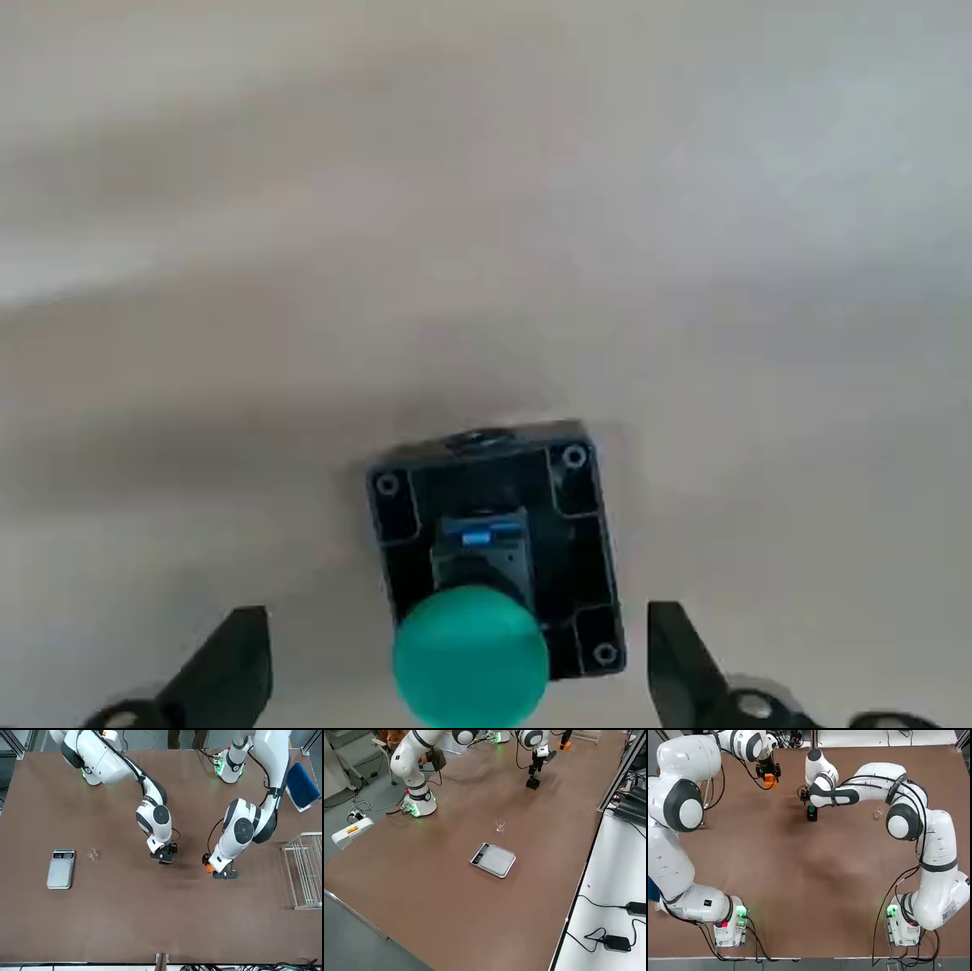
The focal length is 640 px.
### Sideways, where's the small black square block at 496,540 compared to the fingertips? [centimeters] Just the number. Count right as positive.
+0.7

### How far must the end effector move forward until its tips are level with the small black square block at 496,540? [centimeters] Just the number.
3.7

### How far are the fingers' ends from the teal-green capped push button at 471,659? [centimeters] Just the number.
1.7

